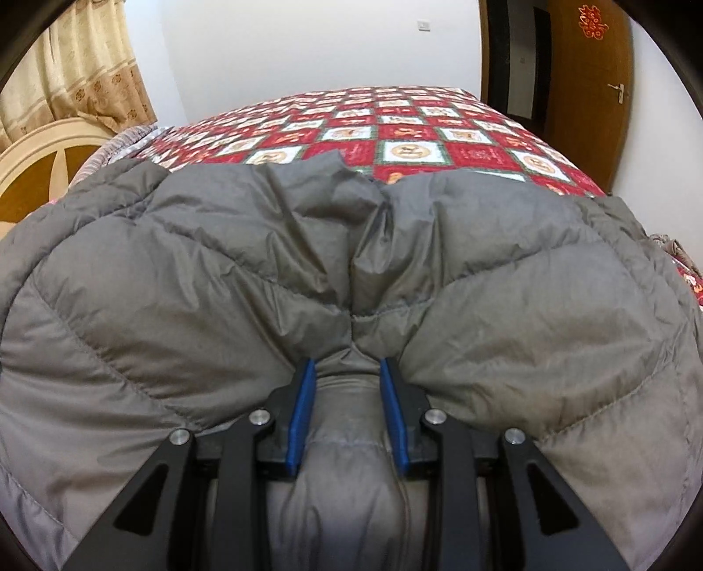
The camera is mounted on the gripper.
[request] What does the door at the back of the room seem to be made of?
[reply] The door seems to be made of wood.
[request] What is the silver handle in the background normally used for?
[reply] It is normally used to open and close the door.
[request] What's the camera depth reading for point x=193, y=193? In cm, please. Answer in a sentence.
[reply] Point x=193, y=193 sits about 11.9 cm away.
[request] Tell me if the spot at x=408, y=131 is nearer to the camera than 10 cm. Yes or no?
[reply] no
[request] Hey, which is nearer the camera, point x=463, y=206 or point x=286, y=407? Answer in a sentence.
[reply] Point x=286, y=407 is nearer.
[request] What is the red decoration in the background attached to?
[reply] The red decoration is on the brown door.
